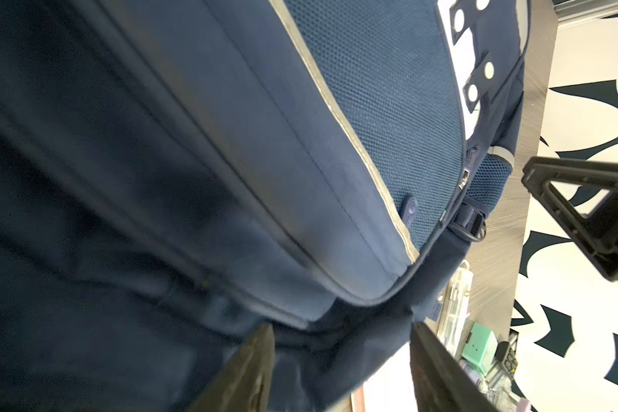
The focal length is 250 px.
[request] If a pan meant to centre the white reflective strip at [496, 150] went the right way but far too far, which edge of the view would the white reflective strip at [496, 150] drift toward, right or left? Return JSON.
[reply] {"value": "left"}
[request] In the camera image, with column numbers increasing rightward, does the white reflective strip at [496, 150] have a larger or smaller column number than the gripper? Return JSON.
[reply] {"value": "larger"}
